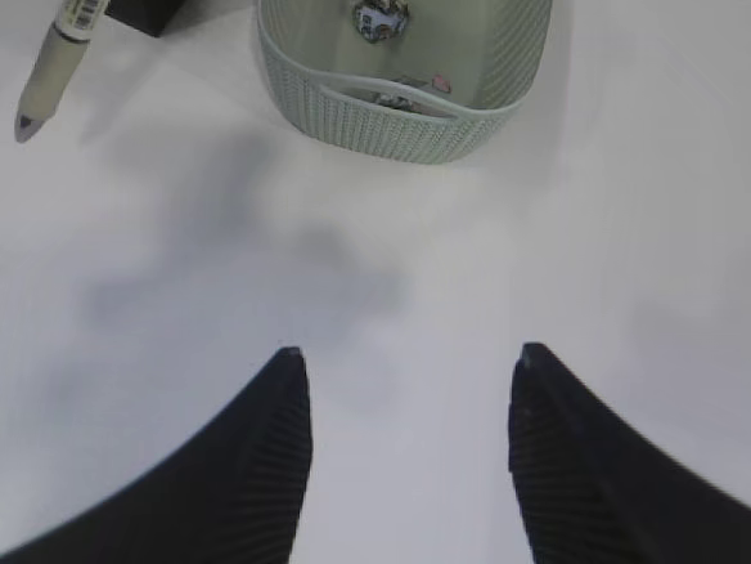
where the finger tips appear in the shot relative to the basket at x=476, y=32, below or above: below
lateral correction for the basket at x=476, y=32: right
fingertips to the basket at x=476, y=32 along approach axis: 36.1 cm
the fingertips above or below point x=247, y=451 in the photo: above
